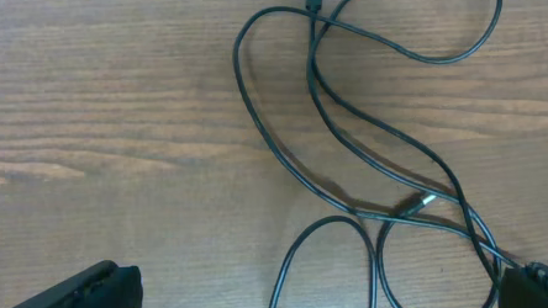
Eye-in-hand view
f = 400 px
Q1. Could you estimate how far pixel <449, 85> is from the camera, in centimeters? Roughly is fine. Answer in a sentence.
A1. Measured from the camera, pixel <449, 85> is 34 cm away.

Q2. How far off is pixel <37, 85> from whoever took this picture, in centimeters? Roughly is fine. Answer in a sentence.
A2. The estimated depth of pixel <37, 85> from the camera is 37 cm.

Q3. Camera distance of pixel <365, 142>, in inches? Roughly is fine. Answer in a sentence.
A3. The estimated depth of pixel <365, 142> from the camera is 13 in.

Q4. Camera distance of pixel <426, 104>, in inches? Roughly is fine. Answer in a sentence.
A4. Seen from the camera, pixel <426, 104> lies at a depth of 13 in.

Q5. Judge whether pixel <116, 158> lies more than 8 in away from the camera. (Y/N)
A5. Y

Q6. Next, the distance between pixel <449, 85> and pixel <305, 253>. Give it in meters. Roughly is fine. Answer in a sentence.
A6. Between pixel <449, 85> and pixel <305, 253>, the distance is 0.20 m.

